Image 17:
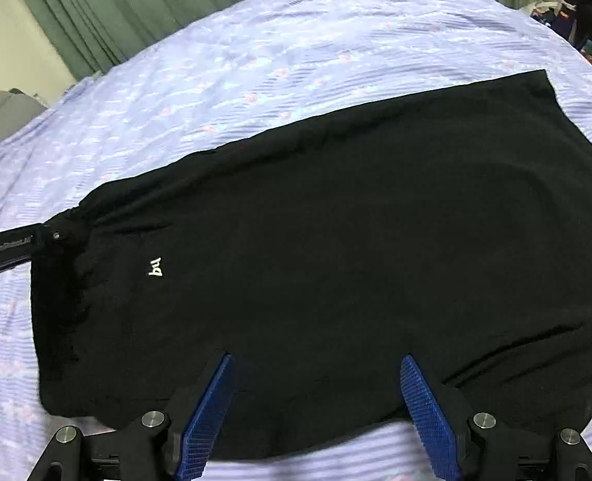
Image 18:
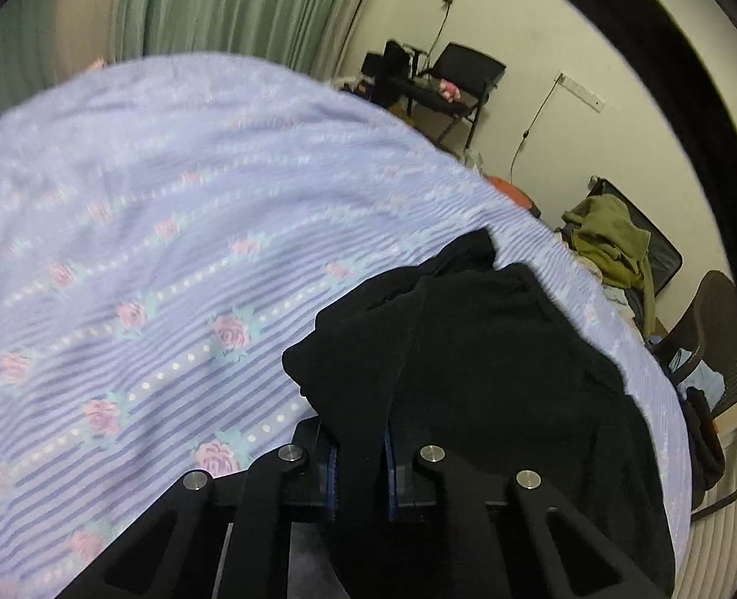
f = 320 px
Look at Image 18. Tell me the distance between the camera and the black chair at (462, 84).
That's 157.5 cm.
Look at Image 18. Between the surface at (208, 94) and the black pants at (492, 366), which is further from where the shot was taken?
The surface at (208, 94) lies farther out.
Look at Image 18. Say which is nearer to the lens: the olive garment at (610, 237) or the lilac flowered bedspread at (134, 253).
The closer one is the lilac flowered bedspread.
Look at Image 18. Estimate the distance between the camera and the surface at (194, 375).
About 12.6 cm from the camera.
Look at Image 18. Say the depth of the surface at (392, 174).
Close to 32.7 cm.
